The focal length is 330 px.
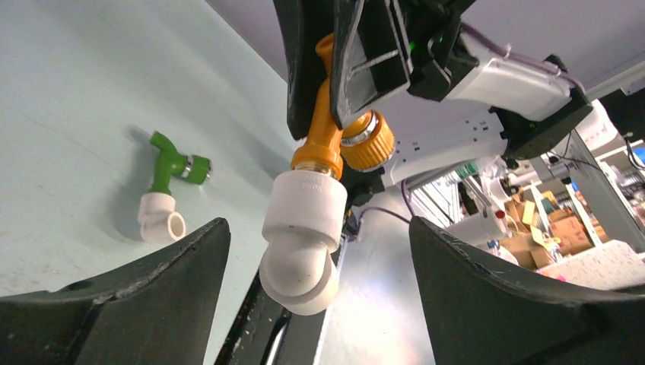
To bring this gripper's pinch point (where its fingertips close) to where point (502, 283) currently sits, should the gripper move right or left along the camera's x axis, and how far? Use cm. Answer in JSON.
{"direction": "right", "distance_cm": 4.4}

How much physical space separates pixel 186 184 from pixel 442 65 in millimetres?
351

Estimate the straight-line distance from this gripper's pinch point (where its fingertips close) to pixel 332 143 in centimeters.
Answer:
4.5

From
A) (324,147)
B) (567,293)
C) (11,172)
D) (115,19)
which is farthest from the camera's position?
(115,19)

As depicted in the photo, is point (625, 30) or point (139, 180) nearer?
point (139, 180)

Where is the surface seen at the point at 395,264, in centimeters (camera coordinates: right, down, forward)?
(15.5, 17.7, 71.4)

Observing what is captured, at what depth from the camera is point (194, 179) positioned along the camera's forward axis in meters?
0.44

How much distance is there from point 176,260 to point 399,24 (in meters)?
0.20

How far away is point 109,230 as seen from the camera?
35.6cm

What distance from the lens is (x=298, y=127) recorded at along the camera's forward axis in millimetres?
182

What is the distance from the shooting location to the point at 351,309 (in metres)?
0.56

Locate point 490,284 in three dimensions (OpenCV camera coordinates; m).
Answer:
(0.040, 0.024, 0.078)

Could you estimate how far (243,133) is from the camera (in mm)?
572

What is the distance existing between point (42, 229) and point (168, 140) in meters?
0.17

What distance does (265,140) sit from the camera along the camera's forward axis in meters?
0.60

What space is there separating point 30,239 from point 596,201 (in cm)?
109.3

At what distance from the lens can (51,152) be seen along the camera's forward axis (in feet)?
1.15

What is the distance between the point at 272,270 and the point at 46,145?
35.7cm

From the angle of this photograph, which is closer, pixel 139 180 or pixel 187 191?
pixel 139 180

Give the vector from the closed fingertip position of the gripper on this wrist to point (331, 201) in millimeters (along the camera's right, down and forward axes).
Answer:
(5, -10, -2)

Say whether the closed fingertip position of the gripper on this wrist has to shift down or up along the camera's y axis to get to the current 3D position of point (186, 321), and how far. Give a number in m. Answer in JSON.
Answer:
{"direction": "down", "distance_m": 0.025}

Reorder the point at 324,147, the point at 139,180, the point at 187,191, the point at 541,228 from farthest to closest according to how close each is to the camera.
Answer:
the point at 541,228
the point at 187,191
the point at 139,180
the point at 324,147

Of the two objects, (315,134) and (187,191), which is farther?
(187,191)

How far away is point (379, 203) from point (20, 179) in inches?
25.06

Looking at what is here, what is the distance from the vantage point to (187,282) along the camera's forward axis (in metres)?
0.10

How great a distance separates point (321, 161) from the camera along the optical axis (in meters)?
0.16

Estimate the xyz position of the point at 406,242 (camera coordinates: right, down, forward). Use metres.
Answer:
(0.197, 0.142, 0.789)
